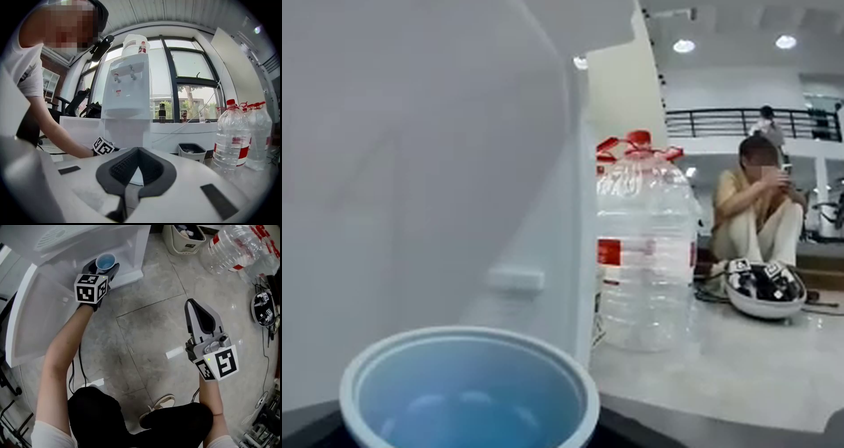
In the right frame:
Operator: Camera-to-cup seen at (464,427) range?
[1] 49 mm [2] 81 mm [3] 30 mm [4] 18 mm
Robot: 2
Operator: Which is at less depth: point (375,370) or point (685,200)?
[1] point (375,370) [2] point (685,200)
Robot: 1
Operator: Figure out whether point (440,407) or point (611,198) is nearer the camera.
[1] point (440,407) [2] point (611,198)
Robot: 1
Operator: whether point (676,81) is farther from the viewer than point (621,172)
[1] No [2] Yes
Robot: 2
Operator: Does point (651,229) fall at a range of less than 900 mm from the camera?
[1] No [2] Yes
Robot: 2
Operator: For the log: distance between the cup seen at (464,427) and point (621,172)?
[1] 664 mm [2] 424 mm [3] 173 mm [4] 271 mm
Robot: 1
